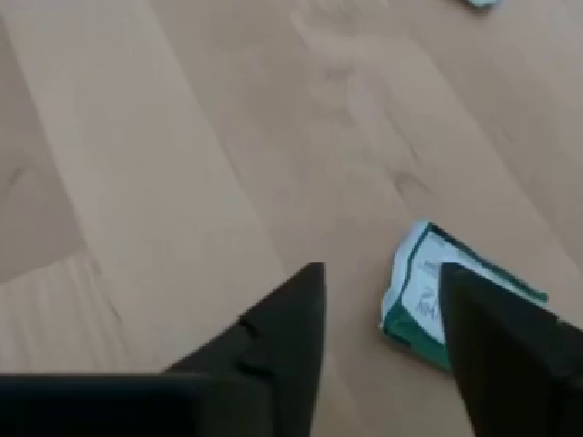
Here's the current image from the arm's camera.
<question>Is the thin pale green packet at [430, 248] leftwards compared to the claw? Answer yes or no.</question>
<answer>No</answer>
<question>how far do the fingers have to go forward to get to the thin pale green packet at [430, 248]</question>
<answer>About 3.5 cm along the axis.</answer>
